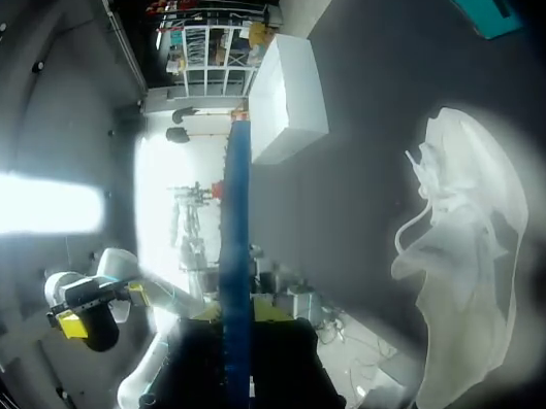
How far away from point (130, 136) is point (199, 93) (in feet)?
6.55

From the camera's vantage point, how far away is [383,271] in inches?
12.45

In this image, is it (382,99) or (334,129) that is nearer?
(382,99)

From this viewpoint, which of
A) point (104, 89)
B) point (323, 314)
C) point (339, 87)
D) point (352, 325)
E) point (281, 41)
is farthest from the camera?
point (104, 89)

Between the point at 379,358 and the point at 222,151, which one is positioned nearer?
the point at 379,358

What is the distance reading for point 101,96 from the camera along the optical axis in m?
2.88

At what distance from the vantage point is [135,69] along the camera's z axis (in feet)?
11.41

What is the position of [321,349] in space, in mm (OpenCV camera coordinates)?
(558, 1500, 1878)

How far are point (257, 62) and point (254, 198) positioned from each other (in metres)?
2.52

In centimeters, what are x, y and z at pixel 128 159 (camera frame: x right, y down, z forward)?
(-334.2, -113.7, 423.3)

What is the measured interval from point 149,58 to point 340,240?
18.818ft

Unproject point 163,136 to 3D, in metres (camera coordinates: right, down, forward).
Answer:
(-2.513, -1.650, 4.486)

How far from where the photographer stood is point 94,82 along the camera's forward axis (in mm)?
2486

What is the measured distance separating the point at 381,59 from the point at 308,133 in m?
0.24

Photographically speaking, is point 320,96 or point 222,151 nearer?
point 320,96

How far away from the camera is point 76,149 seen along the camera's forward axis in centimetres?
253.6

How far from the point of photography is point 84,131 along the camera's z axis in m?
2.66

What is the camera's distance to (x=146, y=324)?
3.94 meters

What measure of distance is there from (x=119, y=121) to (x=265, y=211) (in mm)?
5159

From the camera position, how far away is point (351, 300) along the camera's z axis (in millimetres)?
396

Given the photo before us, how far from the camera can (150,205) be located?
428.9 cm

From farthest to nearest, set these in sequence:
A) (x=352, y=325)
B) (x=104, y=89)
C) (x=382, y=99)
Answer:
(x=104, y=89)
(x=352, y=325)
(x=382, y=99)

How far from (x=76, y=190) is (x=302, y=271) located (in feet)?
13.14
